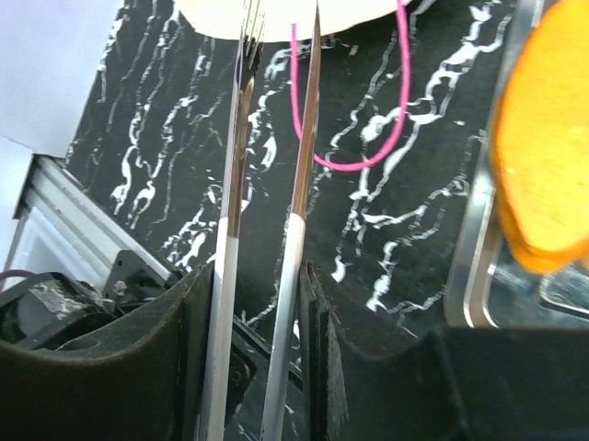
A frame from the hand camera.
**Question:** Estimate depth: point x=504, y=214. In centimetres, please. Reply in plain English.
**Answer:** The camera is separated from point x=504, y=214 by 19.9 cm.

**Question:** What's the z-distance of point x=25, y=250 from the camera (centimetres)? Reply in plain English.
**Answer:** From where the picture was taken, point x=25, y=250 is about 52.0 cm away.

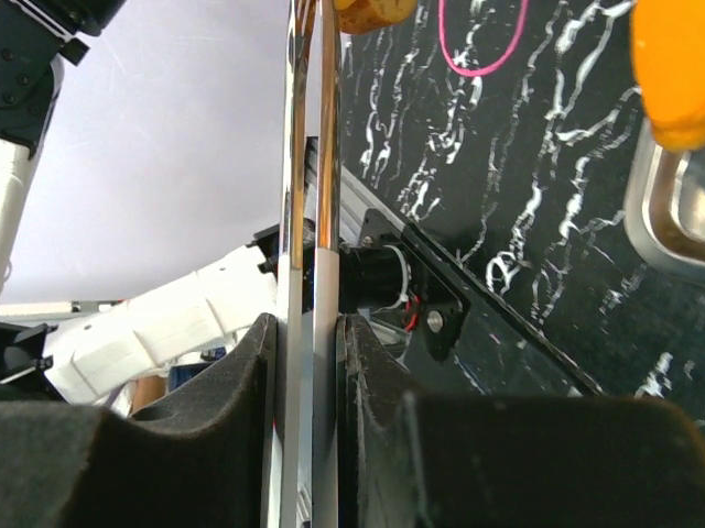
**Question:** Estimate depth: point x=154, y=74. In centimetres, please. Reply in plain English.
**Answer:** The camera is separated from point x=154, y=74 by 59.0 cm.

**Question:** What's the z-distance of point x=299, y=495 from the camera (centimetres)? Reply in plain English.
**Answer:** From where the picture was taken, point x=299, y=495 is about 10.6 cm away.

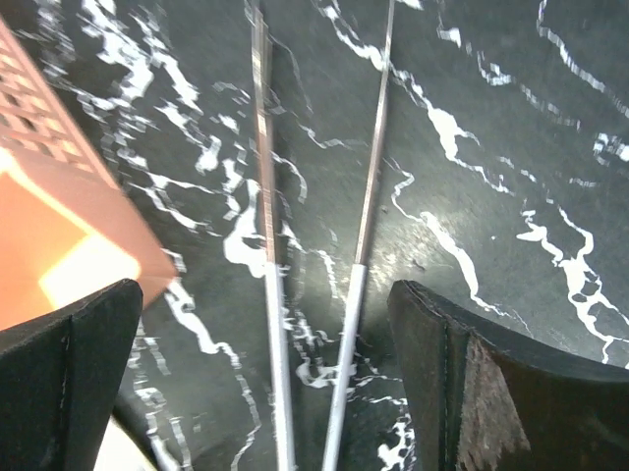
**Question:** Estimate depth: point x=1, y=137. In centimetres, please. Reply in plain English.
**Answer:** The camera is separated from point x=1, y=137 by 18.7 cm.

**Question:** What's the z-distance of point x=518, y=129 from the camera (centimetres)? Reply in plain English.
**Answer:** From where the picture was taken, point x=518, y=129 is about 22.6 cm away.

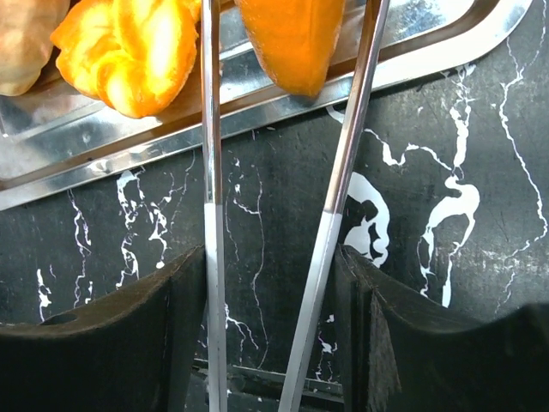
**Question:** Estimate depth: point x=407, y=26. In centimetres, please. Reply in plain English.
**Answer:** The camera is separated from point x=407, y=26 by 16.3 cm.

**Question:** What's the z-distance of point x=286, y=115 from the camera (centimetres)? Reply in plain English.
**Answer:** From where the picture was taken, point x=286, y=115 is about 17.7 cm away.

